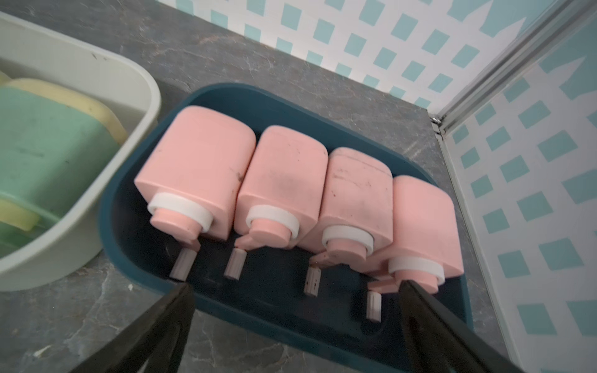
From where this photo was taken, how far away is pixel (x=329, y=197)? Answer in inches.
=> 5.5
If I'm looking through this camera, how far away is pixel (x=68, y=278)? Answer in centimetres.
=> 14.4
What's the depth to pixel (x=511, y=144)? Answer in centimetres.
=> 33.5
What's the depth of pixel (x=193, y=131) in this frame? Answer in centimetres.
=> 13.7
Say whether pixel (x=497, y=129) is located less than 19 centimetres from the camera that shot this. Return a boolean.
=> False
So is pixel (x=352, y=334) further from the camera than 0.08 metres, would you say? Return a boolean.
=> True
